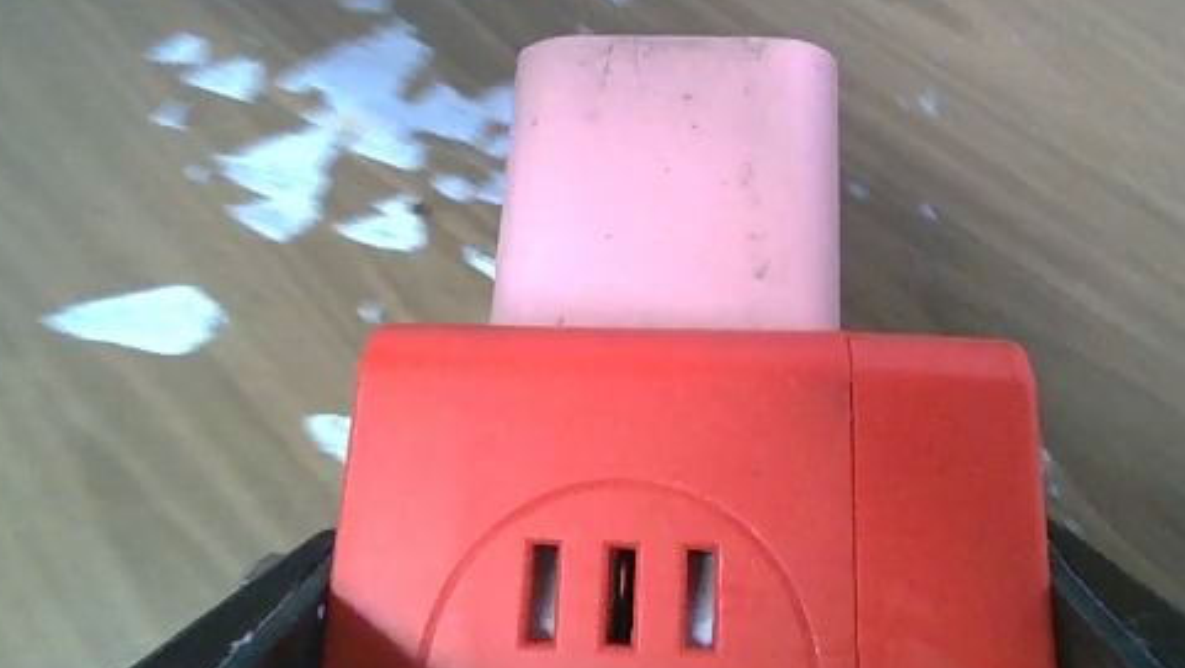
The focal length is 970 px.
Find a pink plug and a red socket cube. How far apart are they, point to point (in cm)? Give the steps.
Pink plug: at (666, 181), depth ≈ 11.2 cm
Red socket cube: at (676, 592), depth ≈ 7.6 cm
Offset across the image ≈ 3.5 cm
Depth offset = 11.2 − 7.6 = 3.6 cm
Distance = √(offset across the image² + depth offset²) = √(3.5² + 3.6²) = 5.0 cm
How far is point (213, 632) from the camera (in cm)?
7.4
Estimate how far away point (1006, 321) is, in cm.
19.1
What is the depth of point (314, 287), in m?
0.202
